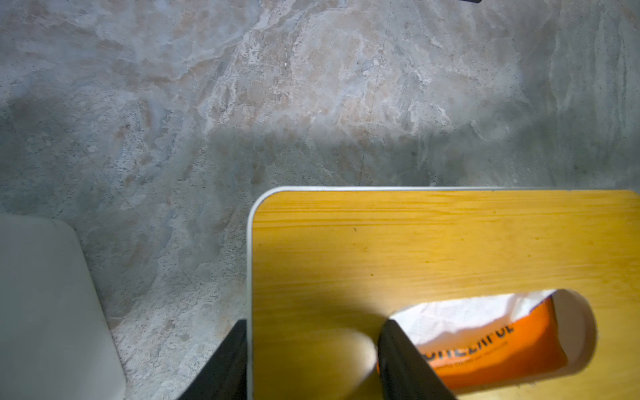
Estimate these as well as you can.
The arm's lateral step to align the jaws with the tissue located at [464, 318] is 6.7 cm to the right.
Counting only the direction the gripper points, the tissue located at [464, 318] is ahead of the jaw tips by 0.6 cm.
